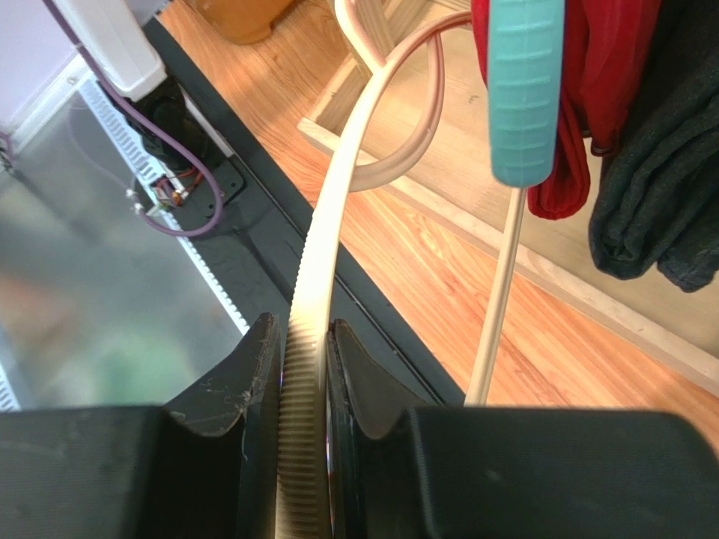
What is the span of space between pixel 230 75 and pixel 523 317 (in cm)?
49.2

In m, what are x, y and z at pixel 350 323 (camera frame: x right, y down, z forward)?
(-0.011, 0.060, 0.547)

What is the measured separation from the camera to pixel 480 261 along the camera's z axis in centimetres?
52.2

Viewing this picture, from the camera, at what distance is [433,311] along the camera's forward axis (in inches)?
20.68

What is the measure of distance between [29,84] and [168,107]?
0.409m

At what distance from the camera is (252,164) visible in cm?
61.9

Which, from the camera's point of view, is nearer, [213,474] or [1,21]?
[213,474]

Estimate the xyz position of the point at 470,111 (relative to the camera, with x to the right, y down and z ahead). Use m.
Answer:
(0.122, -0.175, 0.551)

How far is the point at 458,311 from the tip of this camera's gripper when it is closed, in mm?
390

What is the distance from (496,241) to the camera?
47.1 centimetres

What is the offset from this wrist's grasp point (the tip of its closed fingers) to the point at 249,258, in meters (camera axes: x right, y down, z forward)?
(-0.120, -0.030, 0.441)

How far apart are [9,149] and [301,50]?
529 mm

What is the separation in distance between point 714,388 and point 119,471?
0.509 metres

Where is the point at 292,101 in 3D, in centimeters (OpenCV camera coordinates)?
(-8.8, -21.8, 61.9)

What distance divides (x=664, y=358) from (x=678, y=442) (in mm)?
483

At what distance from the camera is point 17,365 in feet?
2.163

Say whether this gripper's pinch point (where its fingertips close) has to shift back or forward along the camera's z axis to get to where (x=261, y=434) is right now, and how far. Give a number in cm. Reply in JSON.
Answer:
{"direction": "back", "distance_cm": 7.4}

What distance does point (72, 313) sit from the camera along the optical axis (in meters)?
0.650

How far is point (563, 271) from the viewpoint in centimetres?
45.2

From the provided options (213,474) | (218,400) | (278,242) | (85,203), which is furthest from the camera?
(85,203)

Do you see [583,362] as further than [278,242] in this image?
No

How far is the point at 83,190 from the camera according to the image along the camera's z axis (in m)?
0.686

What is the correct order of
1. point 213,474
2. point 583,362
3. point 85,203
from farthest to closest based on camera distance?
point 85,203 → point 583,362 → point 213,474

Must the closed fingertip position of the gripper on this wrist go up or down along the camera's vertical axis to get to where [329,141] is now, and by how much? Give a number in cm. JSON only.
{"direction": "up", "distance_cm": 15.9}

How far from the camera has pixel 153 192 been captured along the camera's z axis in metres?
0.645

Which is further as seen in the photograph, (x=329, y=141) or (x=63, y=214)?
(x=63, y=214)

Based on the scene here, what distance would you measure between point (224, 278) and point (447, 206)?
28.7cm
